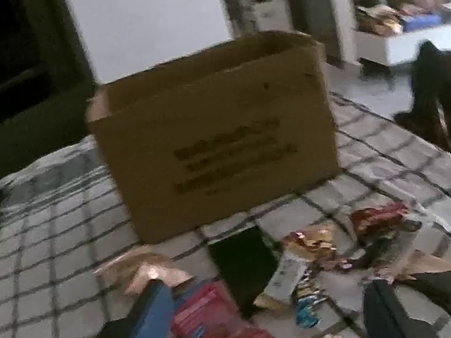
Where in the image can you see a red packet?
(220, 336)
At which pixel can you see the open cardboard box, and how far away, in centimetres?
(211, 131), 34 centimetres
